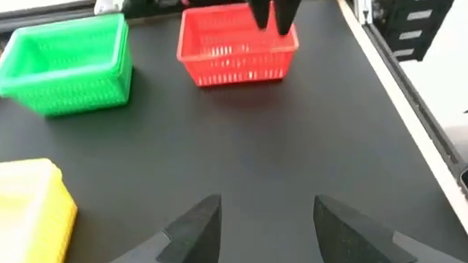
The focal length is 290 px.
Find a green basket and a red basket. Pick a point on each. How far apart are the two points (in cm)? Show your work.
Green basket: at (77, 80), depth: about 35.2 cm
Red basket: at (231, 54), depth: about 36.6 cm
Difference across the image: about 19.2 cm
Depth difference = 36.6 - 35.2 = 1.4 cm
Distance = sqrt(difference across the image^2 + depth difference^2) = sqrt(19.2^2 + 1.4^2) = 19.3 cm
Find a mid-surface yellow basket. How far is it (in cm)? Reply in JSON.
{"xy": [13, 203], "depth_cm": 31.4}
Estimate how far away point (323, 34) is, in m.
0.46
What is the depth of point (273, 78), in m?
0.41
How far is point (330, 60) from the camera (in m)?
0.42
